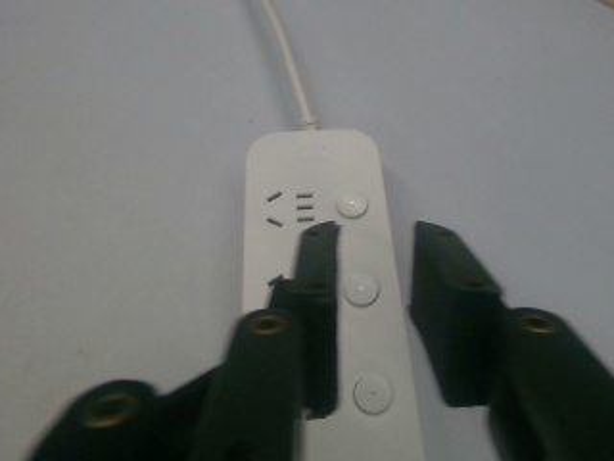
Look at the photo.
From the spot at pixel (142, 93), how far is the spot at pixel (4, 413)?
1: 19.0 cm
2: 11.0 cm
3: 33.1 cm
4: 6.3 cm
1
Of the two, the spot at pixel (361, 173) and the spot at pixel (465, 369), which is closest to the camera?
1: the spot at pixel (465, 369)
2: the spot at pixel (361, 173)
1
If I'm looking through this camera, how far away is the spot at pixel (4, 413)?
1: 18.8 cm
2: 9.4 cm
1
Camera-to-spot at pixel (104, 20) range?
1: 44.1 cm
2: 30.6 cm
2
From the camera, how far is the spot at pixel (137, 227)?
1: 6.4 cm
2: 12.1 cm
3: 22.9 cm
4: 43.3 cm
3
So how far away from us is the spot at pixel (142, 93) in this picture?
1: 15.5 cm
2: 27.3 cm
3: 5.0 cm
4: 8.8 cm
2
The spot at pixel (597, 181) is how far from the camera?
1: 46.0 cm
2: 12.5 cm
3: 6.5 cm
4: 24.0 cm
4
